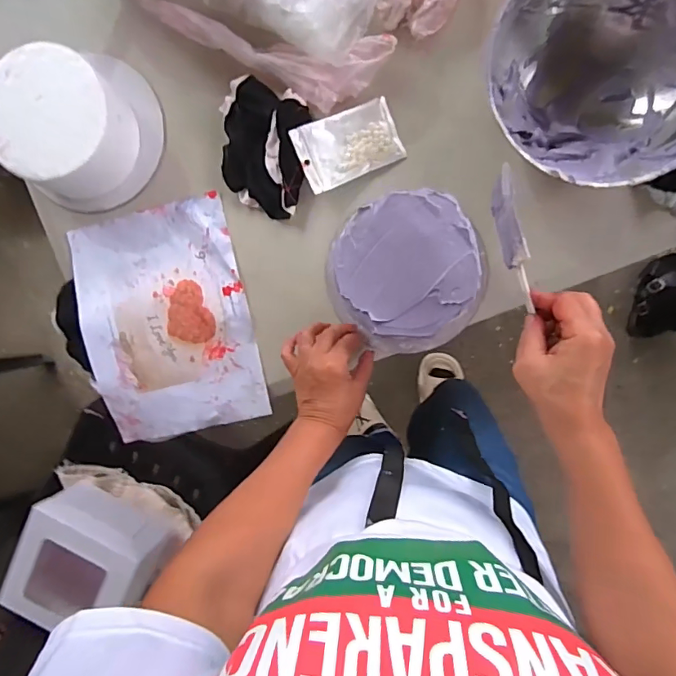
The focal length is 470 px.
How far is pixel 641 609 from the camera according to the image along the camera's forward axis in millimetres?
333

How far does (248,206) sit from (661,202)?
0.50 metres

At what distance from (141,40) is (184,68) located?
6.9cm

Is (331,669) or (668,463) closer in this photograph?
(331,669)

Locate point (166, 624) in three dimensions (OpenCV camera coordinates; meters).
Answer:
(-0.109, 0.182, 0.293)

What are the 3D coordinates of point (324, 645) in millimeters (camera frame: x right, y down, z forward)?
(-7, 153, 229)

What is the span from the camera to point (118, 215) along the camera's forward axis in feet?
2.14

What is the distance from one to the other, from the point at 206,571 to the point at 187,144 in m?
0.51

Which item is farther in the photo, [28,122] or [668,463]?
[668,463]

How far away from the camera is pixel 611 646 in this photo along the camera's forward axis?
32.9 cm

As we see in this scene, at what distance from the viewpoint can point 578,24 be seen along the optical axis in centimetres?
56.4

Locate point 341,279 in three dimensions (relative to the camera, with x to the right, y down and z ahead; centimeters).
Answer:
(0.4, -6.4, 52.7)

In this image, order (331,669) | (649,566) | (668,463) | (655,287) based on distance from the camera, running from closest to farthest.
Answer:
1. (331,669)
2. (649,566)
3. (655,287)
4. (668,463)

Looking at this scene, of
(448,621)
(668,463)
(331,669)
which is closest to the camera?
(331,669)

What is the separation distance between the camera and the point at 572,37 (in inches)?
22.48

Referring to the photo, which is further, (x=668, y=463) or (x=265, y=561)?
(x=668, y=463)

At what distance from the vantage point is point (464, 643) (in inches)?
8.99

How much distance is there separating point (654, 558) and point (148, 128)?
2.353 feet

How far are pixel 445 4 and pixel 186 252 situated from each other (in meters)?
0.43

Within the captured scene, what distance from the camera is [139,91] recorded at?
0.63 m

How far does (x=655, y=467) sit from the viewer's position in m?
1.41

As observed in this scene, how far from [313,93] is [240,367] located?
35.9cm

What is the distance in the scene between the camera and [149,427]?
2.109 ft
